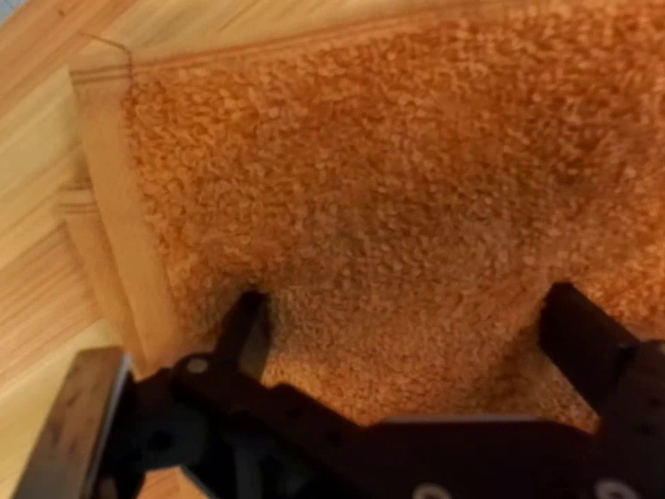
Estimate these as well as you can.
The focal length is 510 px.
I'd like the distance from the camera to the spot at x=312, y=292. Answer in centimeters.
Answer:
14.7 cm
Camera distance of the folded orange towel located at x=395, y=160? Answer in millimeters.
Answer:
133 mm
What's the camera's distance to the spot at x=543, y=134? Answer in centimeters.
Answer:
13.1 cm
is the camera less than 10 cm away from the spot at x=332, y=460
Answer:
Yes
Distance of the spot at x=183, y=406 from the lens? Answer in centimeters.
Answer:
10.4 cm
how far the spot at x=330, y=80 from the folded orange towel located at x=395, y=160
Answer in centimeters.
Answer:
2.6 cm
